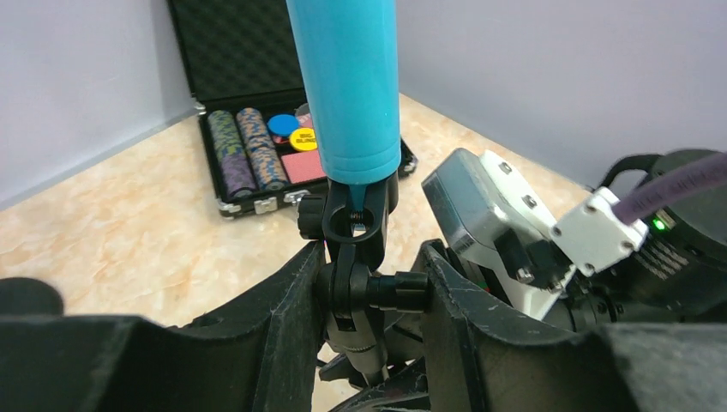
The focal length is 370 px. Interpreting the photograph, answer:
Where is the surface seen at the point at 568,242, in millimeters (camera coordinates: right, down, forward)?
(64, 12, 119)

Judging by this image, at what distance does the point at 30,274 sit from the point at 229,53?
395 mm

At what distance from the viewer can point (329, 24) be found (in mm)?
102

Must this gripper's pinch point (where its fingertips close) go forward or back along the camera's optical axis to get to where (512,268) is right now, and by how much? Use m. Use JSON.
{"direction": "back", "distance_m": 0.019}

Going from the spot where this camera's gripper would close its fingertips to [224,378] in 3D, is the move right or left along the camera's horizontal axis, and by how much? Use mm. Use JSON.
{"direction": "left", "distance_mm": 20}

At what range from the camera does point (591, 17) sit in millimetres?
549

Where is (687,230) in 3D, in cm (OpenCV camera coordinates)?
(12.3, 0.9, 14.2)

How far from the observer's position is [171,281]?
44.0 cm

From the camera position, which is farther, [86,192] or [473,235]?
[86,192]

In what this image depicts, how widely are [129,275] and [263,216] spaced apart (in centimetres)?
17.4

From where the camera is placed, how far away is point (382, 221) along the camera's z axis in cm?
12.8

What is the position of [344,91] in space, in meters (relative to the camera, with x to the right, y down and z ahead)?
(-0.008, -0.035, 0.114)

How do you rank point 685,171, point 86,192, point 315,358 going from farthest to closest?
point 86,192 > point 315,358 > point 685,171

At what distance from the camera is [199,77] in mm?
579

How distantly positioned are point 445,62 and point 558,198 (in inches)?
13.27

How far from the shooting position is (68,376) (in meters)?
0.031

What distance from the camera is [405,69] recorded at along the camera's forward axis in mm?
794

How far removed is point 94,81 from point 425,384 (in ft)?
1.952

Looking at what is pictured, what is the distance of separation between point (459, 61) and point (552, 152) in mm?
248

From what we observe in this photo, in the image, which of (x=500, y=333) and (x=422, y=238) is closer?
(x=500, y=333)

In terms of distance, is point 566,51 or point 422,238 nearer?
point 422,238

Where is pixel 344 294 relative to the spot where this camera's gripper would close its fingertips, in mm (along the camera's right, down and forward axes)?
(-8, 8, -36)

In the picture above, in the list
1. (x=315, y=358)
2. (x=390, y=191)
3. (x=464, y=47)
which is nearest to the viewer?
(x=315, y=358)

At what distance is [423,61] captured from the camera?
0.757 m

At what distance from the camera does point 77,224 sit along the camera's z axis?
474mm

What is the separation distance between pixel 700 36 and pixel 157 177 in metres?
0.779

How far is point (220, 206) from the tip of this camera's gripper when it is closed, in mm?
380
